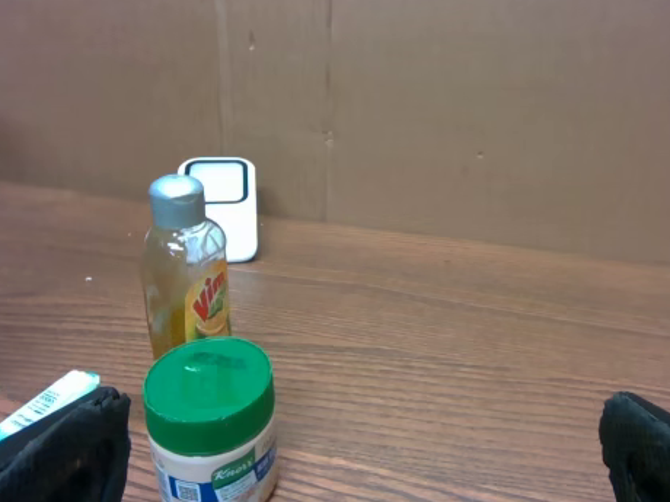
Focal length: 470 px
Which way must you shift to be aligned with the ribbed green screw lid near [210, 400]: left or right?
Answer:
Left.
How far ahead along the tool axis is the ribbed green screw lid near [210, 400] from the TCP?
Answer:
Approx. 106 millimeters.
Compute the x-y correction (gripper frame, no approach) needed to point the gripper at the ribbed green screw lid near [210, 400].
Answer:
82 millimeters to the left and 98 millimeters down.
